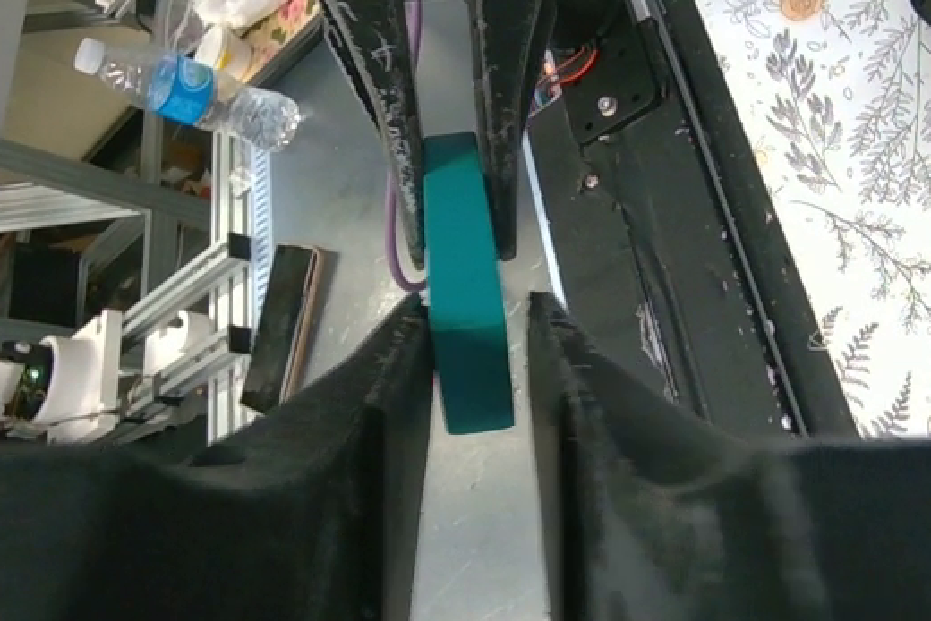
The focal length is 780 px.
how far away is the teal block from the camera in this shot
Depth: 156 mm.
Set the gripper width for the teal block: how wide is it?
13 mm or so.
